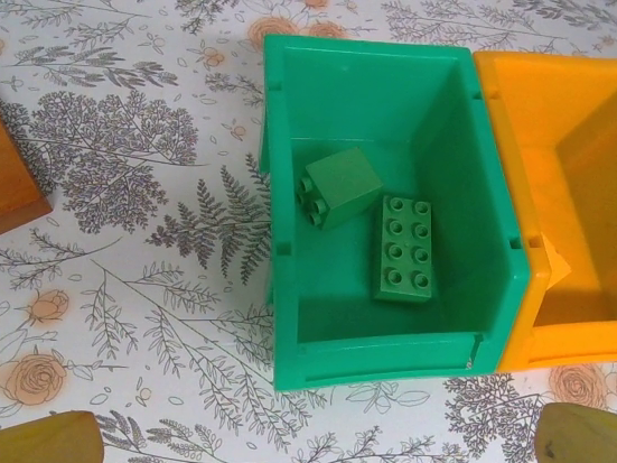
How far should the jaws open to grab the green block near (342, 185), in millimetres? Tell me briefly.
The width of the green block near (342, 185) is 49 millimetres.
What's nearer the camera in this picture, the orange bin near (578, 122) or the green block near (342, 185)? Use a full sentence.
In this photo, of the orange bin near (578, 122) and the green block near (342, 185), the one closer to the camera is the green block.
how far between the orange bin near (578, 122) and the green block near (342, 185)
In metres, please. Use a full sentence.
A string stretched from the orange bin near (578, 122) to the green block near (342, 185) would measure 0.18 metres.
